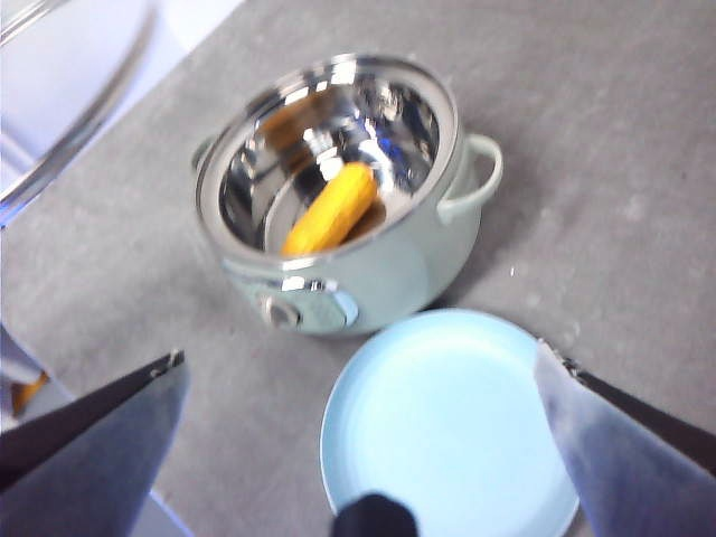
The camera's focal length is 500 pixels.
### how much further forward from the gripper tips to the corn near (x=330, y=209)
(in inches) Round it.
Approx. 13 in.

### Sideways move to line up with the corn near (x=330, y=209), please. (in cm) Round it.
3 cm to the left to line up with the corn near (x=330, y=209).

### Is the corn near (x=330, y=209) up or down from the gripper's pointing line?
In the end effector's frame, the vertical direction toward the corn near (x=330, y=209) is down.

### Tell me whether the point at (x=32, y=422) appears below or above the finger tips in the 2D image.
In the 2D image, the point at (x=32, y=422) is below the finger tips.

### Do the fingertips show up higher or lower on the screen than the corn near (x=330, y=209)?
In the image, the fingertips appear lower than the corn near (x=330, y=209).

